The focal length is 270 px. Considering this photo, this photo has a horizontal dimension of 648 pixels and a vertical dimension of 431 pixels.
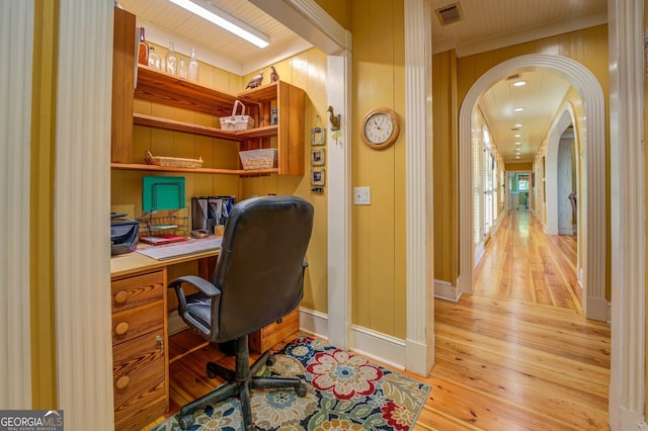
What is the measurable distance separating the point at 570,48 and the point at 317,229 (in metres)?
2.83

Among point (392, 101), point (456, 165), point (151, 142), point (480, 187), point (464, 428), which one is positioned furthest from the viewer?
point (480, 187)

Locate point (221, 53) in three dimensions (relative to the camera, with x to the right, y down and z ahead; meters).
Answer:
(-0.98, -1.55, 2.62)

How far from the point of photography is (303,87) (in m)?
2.38

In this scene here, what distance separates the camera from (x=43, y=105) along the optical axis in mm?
677

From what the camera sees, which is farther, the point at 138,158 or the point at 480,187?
the point at 480,187

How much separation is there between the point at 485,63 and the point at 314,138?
217 cm

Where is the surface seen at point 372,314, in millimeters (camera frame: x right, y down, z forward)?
(345, 709, 1970)

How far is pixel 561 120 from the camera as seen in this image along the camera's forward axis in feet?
17.3

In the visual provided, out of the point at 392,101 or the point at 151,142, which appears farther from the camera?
the point at 151,142

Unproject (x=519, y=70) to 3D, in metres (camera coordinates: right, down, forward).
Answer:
(1.97, -1.46, 2.76)

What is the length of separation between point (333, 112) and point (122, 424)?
2129 mm

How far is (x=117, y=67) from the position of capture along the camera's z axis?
143 centimetres

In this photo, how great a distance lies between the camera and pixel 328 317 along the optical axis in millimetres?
2107

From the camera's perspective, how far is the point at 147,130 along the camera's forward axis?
84.7 inches

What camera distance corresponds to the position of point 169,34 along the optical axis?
2.28 metres

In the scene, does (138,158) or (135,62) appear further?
(138,158)

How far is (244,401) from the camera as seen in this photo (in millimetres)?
1379

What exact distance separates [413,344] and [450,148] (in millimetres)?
2143

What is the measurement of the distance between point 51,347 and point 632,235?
2.04 m

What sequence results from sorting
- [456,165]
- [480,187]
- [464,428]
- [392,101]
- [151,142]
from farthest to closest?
[480,187] > [456,165] > [151,142] > [392,101] > [464,428]

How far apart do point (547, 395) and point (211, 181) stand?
9.46 ft

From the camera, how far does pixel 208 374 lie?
68.8 inches
